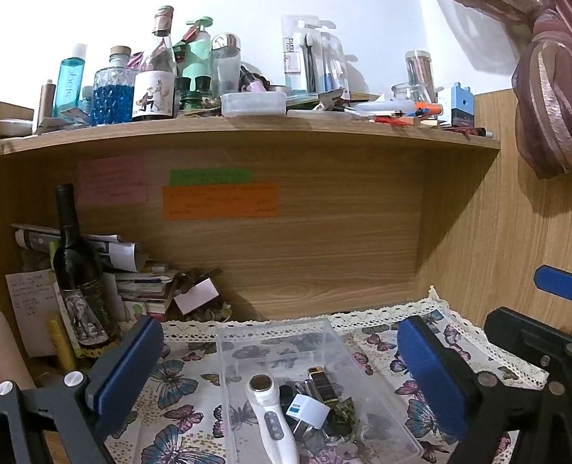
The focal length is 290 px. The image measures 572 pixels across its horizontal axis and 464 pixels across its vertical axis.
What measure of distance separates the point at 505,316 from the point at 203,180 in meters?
0.48

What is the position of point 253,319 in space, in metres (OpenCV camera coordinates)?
(-0.065, 0.177, 0.558)

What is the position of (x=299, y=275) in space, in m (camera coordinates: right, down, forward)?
(0.026, 0.086, 0.560)

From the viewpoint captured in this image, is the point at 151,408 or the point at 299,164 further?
the point at 299,164

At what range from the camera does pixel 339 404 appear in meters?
0.31

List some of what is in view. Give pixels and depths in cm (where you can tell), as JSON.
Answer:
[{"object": "white cube adapter", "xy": [310, 414], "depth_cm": 26.2}, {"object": "dark wine bottle", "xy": [78, 281], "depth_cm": 29.7}, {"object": "clear plastic box", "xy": [234, 444]}, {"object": "butterfly cloth", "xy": [183, 449], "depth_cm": 23.1}, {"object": "dark tube", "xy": [321, 386], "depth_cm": 34.1}, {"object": "knotted curtain", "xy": [561, 99]}]

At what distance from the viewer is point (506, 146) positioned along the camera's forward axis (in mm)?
329

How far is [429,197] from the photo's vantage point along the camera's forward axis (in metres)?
0.55

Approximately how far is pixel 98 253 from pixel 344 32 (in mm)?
609

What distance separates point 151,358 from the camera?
0.286 feet

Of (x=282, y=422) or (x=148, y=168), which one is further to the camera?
(x=148, y=168)

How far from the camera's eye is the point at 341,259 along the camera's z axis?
57.0 centimetres

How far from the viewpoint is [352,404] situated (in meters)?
0.32

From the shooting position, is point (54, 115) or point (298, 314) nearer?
point (54, 115)

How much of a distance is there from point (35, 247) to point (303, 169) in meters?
0.48

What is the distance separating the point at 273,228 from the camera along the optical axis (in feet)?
1.74

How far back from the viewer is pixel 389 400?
0.32m

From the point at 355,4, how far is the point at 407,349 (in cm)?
67.2
